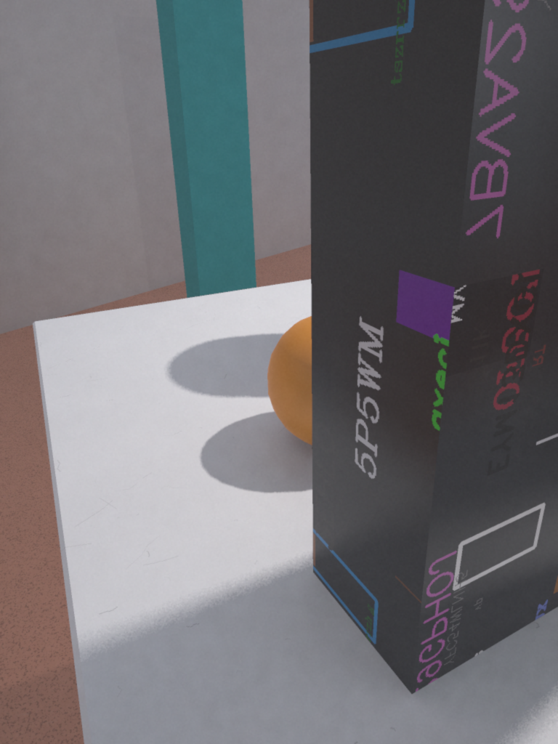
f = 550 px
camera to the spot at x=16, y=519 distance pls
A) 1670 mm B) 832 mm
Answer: A)
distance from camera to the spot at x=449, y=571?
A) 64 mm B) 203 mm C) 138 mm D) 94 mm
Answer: C)
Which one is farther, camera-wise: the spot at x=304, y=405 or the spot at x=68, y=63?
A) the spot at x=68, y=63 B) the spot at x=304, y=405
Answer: A)
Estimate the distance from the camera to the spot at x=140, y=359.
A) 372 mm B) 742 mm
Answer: A)
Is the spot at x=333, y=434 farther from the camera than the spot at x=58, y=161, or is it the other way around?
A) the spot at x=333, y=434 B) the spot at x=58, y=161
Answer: B)
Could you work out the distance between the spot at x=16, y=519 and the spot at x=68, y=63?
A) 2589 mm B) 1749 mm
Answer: A)
